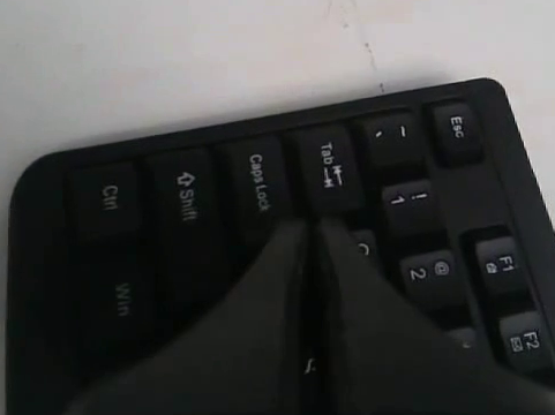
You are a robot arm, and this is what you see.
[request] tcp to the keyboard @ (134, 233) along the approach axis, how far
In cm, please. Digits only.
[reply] 2.5
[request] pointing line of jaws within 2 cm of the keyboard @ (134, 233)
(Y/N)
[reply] N
